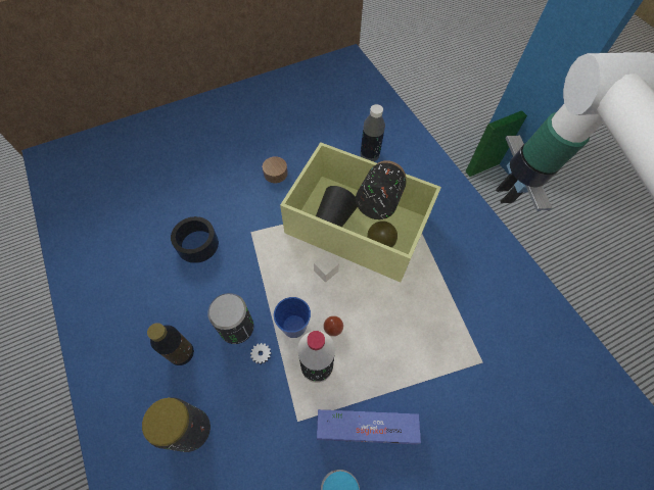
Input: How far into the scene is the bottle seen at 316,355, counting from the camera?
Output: 70.5 centimeters
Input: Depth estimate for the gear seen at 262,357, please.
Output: 85.6 centimeters
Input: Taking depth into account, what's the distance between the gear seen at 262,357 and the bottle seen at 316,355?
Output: 19.5 centimeters
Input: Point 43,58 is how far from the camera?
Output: 97.1 centimeters
